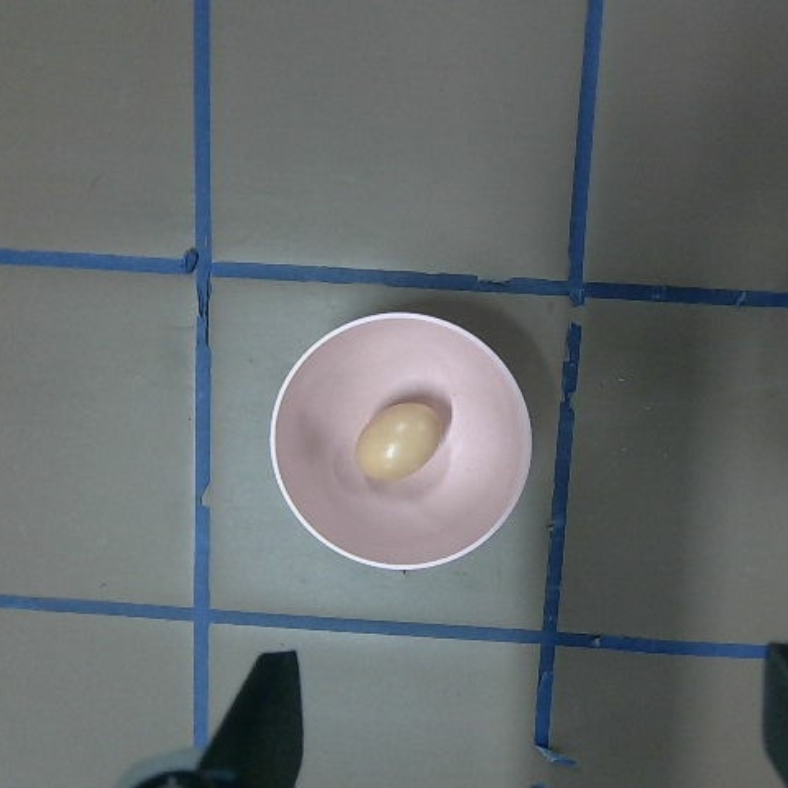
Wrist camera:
[INFO] the pink bowl near (421,521) distance (gripper tips): 13.0 inches
[INFO] the egg near (399,439) offset from the jaw tips along pointing direction: 12.1 inches
[INFO] sideways offset of the egg near (399,439) from fingertips: left: 2.1 inches
